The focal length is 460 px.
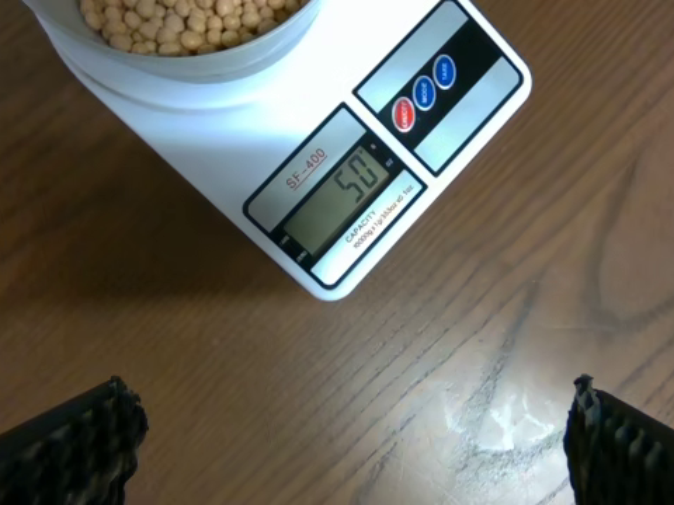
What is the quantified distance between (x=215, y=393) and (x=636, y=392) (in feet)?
0.699

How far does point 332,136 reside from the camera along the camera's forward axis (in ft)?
0.679

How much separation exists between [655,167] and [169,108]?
243mm

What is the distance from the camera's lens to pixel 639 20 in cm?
23.6

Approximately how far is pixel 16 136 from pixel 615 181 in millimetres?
299

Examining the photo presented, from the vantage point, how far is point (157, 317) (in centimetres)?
22.0

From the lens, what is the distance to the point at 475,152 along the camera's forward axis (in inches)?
8.51

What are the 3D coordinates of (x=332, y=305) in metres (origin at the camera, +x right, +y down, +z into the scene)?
(-0.002, 0.026, 0.223)

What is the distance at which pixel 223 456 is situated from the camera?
0.218 meters

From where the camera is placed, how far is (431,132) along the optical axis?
213mm

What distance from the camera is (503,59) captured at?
0.217 m

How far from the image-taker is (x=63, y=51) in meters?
0.188

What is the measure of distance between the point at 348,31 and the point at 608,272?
0.177 meters

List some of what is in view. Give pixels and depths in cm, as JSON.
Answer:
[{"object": "scale", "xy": [369, 183], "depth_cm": 21.0}]

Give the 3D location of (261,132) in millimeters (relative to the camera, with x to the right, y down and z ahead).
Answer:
(-33, -53, 204)
